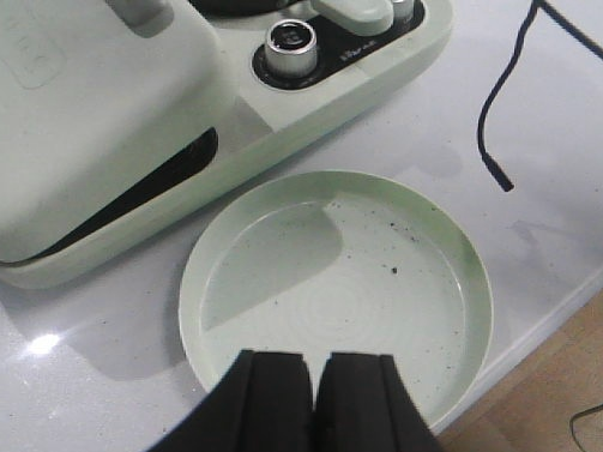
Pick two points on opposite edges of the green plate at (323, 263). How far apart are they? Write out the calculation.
Physical size ≈ 18.5 cm
Edges: (187, 265), (491, 315)
Size in pixels = √((491 − 187)² + (315 − 265)²) = 308 px
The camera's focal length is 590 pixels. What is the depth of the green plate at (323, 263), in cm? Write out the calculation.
Depth = focal length × physical size / size in pixels = 590 × 18.5 / 308 = 35.4 cm
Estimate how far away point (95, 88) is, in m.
0.297
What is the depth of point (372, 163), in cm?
42.4
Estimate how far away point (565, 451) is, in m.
1.064
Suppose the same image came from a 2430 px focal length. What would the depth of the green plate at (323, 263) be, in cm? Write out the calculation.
Depth = focal length × physical size / size in pixels = 2430 × 18.5 / 308 = 146.0 cm
